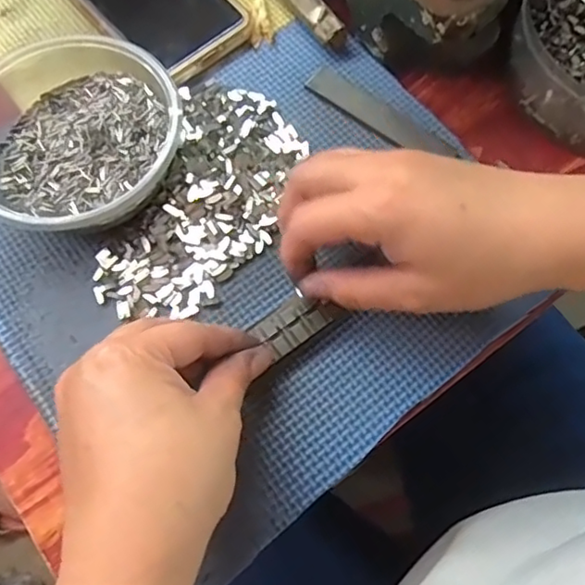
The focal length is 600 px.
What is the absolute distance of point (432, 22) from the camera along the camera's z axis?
1.016ft

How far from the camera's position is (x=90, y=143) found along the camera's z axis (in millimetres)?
324

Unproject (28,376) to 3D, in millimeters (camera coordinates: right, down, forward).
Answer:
(-135, 43, 308)

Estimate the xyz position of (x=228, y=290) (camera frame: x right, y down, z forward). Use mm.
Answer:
(-34, -1, 321)

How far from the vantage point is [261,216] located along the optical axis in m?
0.331

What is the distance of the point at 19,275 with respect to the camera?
12.88 inches

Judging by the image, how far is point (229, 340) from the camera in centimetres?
27.1

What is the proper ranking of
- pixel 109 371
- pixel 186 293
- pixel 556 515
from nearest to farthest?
1. pixel 109 371
2. pixel 186 293
3. pixel 556 515

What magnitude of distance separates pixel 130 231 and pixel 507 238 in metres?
0.195

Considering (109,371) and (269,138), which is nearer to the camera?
(109,371)

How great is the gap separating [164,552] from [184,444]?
3.6 centimetres

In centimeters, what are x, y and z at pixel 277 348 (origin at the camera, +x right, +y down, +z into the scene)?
(-0.8, 2.8, 30.0)

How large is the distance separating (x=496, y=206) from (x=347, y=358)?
0.362ft

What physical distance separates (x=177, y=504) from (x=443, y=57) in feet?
1.016

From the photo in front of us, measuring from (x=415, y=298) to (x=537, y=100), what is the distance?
0.179m

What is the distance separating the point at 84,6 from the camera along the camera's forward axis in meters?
0.381

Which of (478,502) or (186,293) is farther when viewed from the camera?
(478,502)

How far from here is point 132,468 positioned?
20.6cm

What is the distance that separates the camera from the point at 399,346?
0.310 metres

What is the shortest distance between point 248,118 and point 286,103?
2.9cm

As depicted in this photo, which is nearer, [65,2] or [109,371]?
[109,371]

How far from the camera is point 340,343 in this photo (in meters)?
0.312

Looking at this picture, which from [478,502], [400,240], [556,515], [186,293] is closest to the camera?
[400,240]
